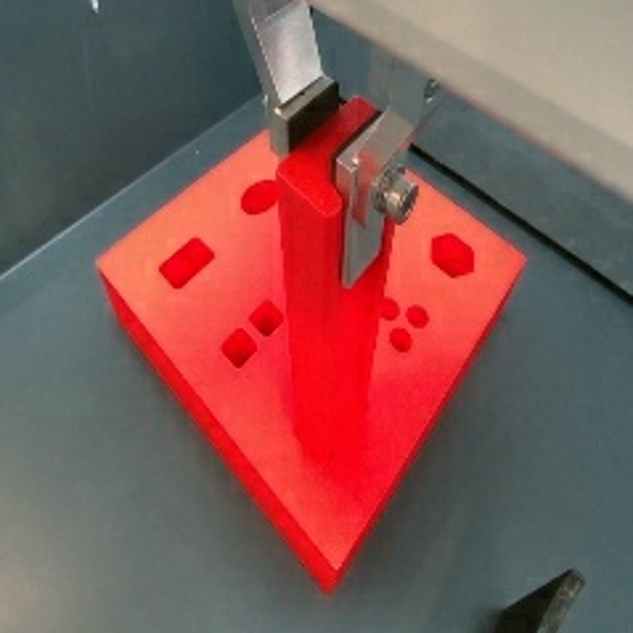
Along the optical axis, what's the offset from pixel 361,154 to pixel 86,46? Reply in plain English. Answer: With pixel 361,154 set to zero depth, pixel 86,46 sits at 223 millimeters.
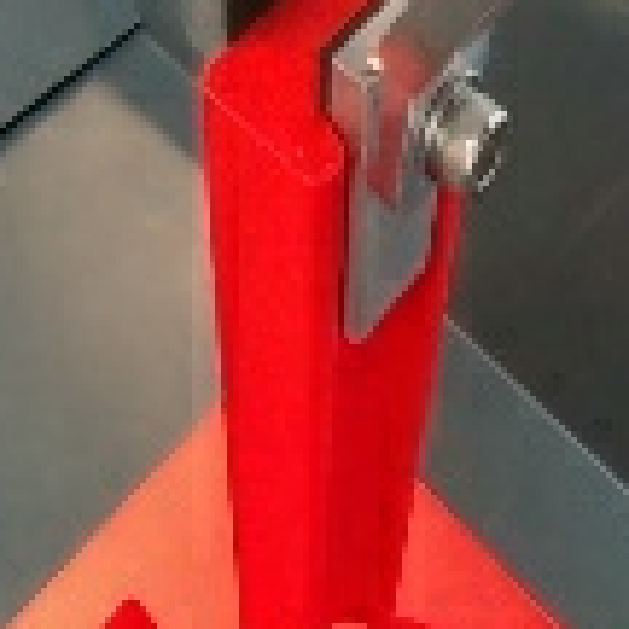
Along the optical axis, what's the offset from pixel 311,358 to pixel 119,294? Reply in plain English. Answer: With pixel 311,358 set to zero depth, pixel 119,294 sits at 334 millimeters.
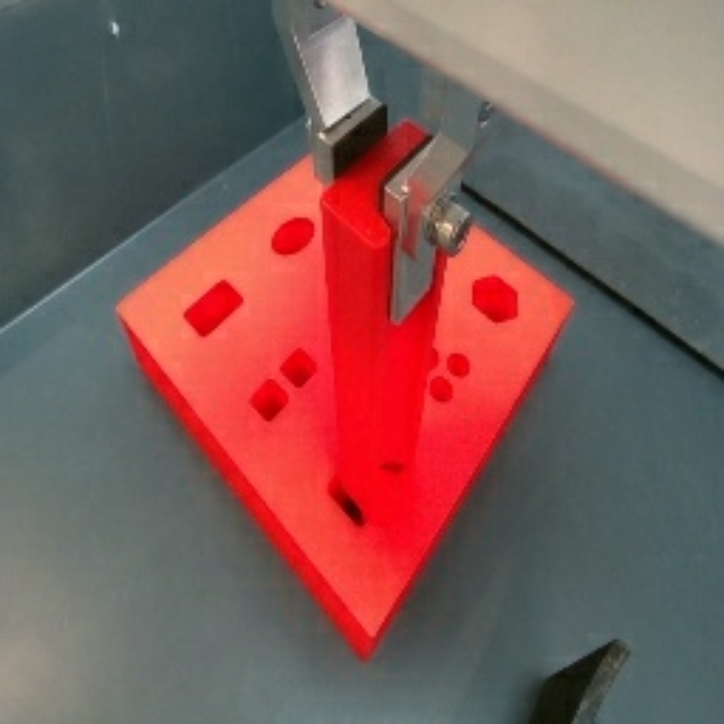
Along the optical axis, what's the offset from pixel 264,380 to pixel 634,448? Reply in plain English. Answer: With pixel 264,380 set to zero depth, pixel 634,448 sits at 49 millimeters.
